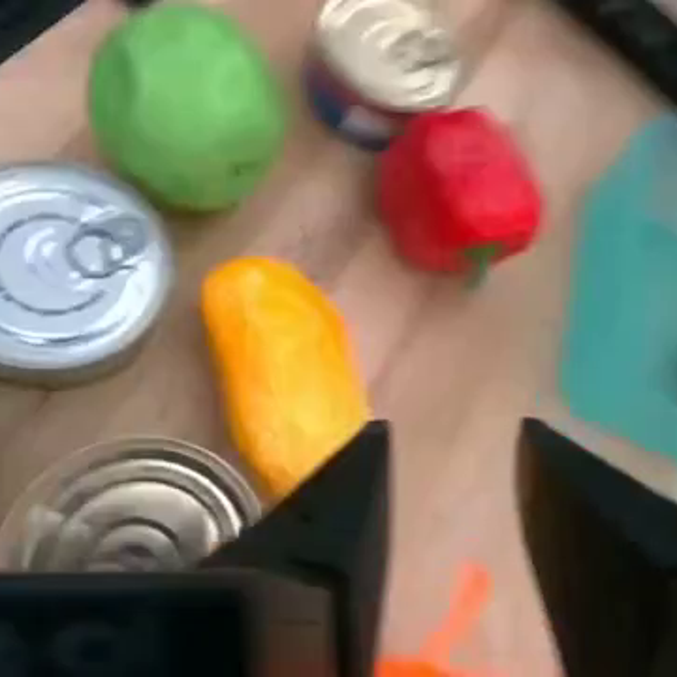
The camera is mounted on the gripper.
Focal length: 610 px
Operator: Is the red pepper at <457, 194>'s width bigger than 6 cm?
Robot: Yes
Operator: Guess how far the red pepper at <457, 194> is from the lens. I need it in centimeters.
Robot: Roughly 28.2 cm
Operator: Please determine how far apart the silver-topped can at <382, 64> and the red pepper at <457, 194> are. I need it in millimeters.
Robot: Roughly 85 mm
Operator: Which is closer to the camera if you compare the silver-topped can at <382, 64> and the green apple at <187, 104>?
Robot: The green apple
